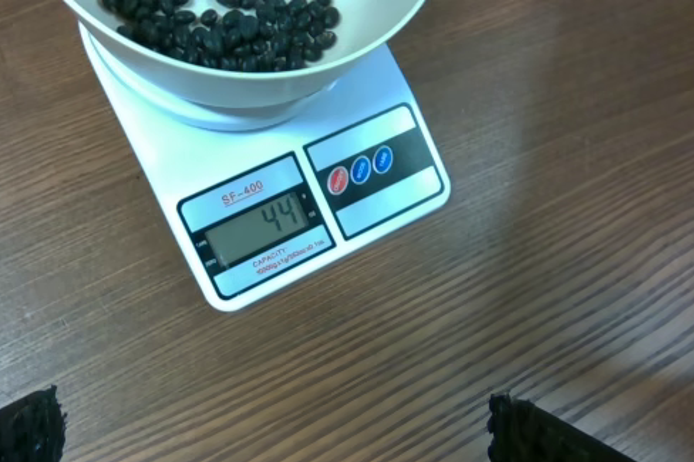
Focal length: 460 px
Robot hand: nearer to the bowl @ <243, 93> or to the scale @ <384, 199>?
Answer:
bowl
